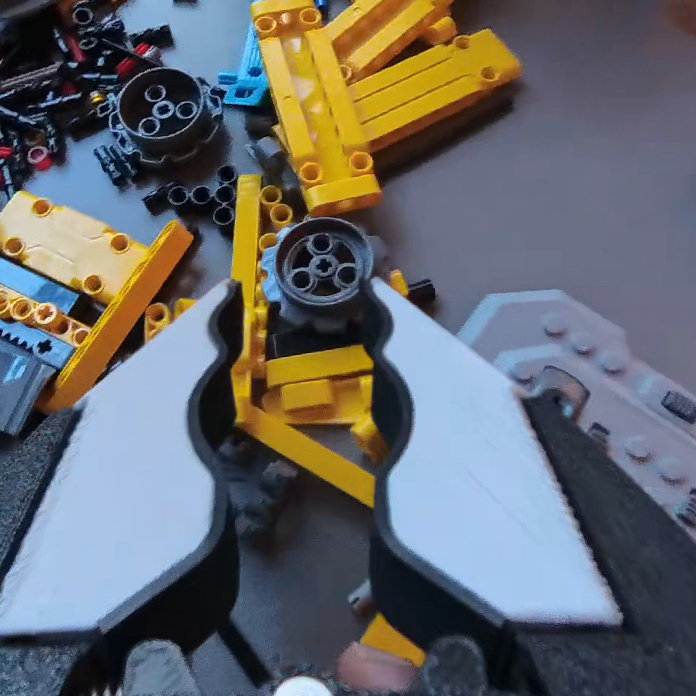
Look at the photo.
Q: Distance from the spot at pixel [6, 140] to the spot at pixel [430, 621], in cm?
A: The actual distance between the spot at pixel [430, 621] and the spot at pixel [6, 140] is close to 21.7 cm.
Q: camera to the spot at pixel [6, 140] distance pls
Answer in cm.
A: In this image, the depth of the spot at pixel [6, 140] is roughly 20.0 cm.
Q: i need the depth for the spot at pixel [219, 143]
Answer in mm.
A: The spot at pixel [219, 143] sits 203 mm from the camera.
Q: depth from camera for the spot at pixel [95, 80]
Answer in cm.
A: The camera sees the spot at pixel [95, 80] at a depth of 20.7 cm.
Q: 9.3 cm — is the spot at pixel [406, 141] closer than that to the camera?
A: No.
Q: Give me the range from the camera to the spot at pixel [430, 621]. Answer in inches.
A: From the viewpoint of this photo, the spot at pixel [430, 621] is 2.8 in away.
